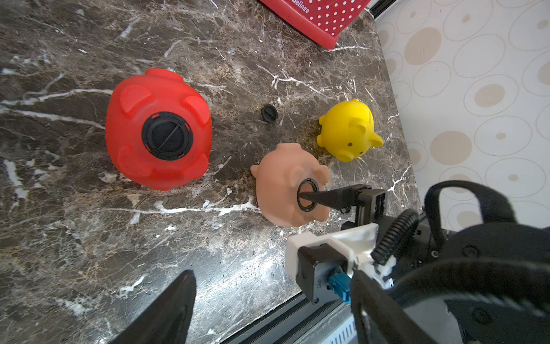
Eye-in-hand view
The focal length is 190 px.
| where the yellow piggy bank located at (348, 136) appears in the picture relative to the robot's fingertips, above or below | above |
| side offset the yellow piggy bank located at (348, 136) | 0.14 m right |
